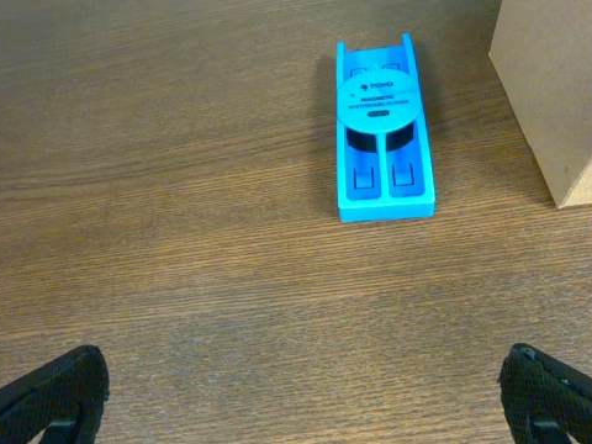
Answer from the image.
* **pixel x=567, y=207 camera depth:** 21.1 cm
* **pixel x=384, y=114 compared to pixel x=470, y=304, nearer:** pixel x=470, y=304
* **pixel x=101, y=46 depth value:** 37.8 cm
